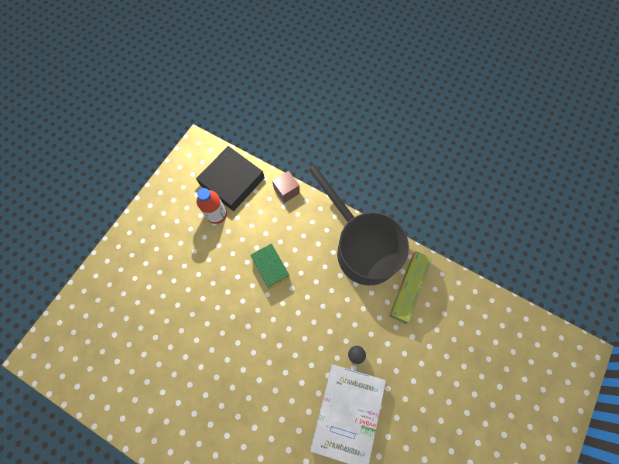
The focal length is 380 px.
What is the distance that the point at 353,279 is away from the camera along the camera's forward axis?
972 mm

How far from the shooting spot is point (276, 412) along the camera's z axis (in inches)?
34.96

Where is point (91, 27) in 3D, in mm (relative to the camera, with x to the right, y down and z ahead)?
(-1178, -1107, 2044)

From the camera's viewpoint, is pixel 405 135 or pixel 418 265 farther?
pixel 405 135

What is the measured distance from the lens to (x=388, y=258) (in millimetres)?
1004

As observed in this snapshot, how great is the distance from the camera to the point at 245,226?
1.036 m

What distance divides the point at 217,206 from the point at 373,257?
1.397 ft

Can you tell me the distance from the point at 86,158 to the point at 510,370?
1901 mm

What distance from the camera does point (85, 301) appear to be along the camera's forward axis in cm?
96.9

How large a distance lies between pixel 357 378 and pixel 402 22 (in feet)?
6.343

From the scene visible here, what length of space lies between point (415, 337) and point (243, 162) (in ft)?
2.135

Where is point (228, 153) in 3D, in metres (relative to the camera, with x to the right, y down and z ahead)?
(-0.227, -0.220, 1.059)

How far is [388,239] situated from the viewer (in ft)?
3.350

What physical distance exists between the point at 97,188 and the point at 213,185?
101.2 centimetres

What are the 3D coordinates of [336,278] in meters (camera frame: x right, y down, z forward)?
(0.072, 0.123, 0.990)

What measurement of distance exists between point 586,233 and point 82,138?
2.375m

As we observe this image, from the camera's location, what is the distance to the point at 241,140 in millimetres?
1822

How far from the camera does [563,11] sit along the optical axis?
6.851 feet

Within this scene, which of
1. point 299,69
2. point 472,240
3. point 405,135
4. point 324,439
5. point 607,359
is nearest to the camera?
point 324,439

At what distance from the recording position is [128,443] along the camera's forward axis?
867 mm

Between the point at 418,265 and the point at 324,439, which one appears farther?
the point at 418,265

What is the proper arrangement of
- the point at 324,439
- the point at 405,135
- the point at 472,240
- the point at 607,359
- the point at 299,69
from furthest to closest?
the point at 299,69 > the point at 405,135 > the point at 472,240 > the point at 607,359 > the point at 324,439

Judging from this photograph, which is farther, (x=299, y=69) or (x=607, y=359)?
(x=299, y=69)
